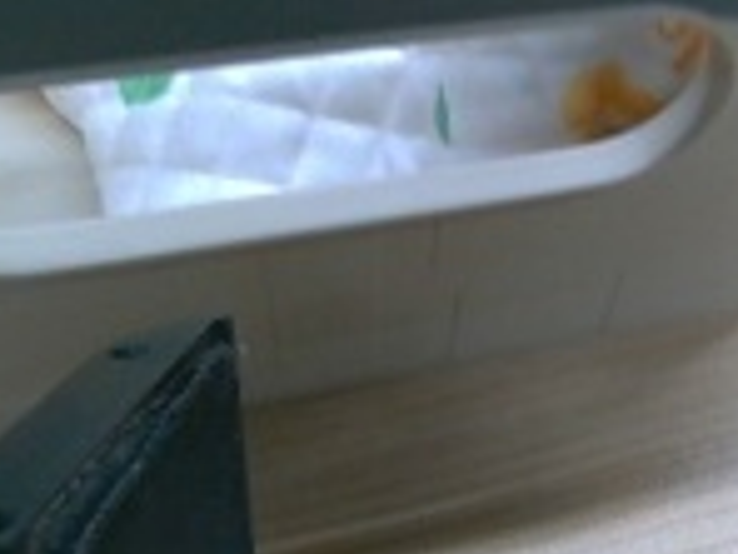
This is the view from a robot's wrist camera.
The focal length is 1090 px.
Tell me the distance from the viewpoint to point (655, 42). Answer in millimeters. Number only.
Answer:
127
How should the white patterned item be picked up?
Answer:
Pinch a loose fold gently, then lift
Would point (246, 207) be farther from the viewpoint than the cloth at (301, 112)? Reply YES or NO.
Answer:
NO
Give the depth of point (162, 406) relative to the camera. Answer in millimeters. Number only.
Answer:
85
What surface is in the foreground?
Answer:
Light, wood-grain surface
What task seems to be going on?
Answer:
A gripper seems to be working near a pale tray or bin with a white patterned cloth or paper in it.
